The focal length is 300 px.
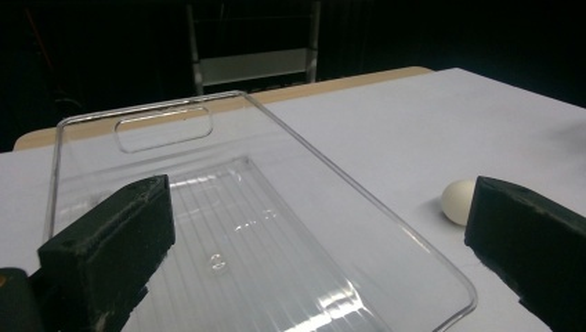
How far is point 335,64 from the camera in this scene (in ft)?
6.98

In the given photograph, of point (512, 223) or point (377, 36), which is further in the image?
point (377, 36)

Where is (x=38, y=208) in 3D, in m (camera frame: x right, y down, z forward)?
(-0.233, 0.038, 0.271)

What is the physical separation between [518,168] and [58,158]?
1.497ft

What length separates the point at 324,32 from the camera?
6.489 feet

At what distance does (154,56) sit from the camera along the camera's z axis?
49.43 inches

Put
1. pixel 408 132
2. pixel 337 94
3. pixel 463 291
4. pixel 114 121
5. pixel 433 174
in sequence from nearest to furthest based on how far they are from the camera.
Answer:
1. pixel 463 291
2. pixel 114 121
3. pixel 433 174
4. pixel 408 132
5. pixel 337 94

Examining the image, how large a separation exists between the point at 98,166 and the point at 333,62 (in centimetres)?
203.5

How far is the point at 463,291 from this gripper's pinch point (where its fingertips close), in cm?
8.3

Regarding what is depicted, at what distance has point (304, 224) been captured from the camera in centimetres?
26.6

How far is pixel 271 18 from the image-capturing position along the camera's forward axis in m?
1.80

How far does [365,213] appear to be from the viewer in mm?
187

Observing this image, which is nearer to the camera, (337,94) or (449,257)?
(449,257)

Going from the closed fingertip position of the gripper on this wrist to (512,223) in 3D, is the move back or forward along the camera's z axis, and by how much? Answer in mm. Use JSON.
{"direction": "back", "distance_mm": 41}

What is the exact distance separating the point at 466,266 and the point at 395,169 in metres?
0.13

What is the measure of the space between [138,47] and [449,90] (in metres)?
1.20

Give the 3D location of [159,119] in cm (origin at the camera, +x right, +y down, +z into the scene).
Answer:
(-18.9, -6.6, 42.3)

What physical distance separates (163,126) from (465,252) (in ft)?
1.23

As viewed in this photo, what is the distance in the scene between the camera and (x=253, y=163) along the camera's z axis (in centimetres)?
33.9

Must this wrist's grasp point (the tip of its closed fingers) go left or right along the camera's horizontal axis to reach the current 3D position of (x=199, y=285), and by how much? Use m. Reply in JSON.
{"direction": "left", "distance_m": 0.076}

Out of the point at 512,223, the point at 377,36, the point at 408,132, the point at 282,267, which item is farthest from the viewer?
the point at 377,36

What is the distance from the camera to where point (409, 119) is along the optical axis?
451 mm

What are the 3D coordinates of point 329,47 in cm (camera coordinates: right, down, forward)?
(25.0, -81.1, 205.0)

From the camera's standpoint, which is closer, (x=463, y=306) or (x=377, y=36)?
(x=463, y=306)

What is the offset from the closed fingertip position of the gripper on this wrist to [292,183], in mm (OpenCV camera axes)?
(-10, 9, 172)

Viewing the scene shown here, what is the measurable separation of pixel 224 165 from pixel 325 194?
0.483 feet

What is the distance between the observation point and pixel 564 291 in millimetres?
62
